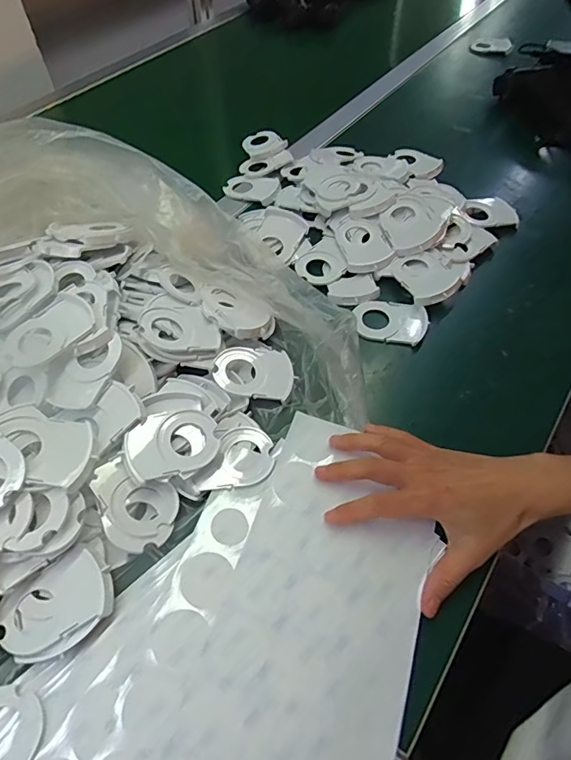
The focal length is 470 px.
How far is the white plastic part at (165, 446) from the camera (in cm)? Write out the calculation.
Opposite edges: (123, 446), (219, 446)
Physical size ≈ 8.2 cm
Size in the image = 219 − 123 = 96 px
Distance = focal length × physical size / size in the image = 470 × 8.2 / 96 = 40.1 cm
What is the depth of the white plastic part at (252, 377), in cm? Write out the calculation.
Opposite edges: (212, 368), (294, 377)
Physical size ≈ 8.1 cm
Size in the image = √((294 − 212)² + (377 − 368)²) = 82 px
Distance = focal length × physical size / size in the image = 470 × 8.1 / 82 = 46.4 cm
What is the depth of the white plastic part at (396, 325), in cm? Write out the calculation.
Opposite edges: (352, 313), (428, 322)
Physical size ≈ 8.4 cm
Size in the image = √((428 − 352)² + (322 − 313)²) = 77 px
Distance = focal length × physical size / size in the image = 470 × 8.4 / 77 = 51.3 cm
